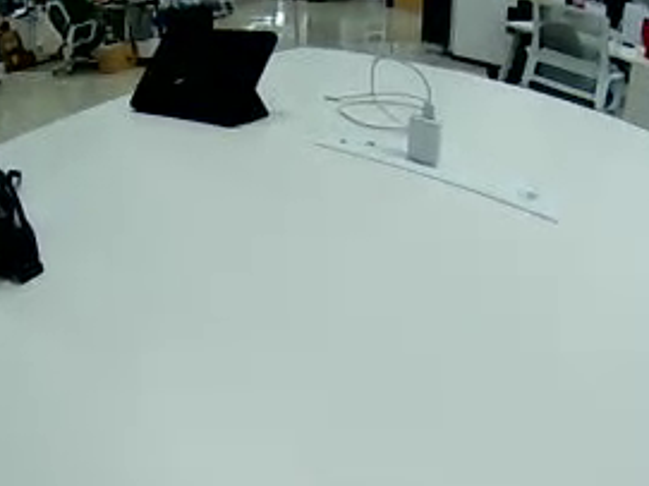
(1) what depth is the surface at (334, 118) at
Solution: 71 centimeters
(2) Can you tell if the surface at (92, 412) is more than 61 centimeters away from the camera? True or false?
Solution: False
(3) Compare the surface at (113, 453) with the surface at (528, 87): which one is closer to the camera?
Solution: The surface at (113, 453)
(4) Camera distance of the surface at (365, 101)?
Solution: 79 centimeters
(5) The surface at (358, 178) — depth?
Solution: 53 centimeters
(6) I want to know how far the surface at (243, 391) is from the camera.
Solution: 28 centimeters
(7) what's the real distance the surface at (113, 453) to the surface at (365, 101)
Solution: 68 centimeters
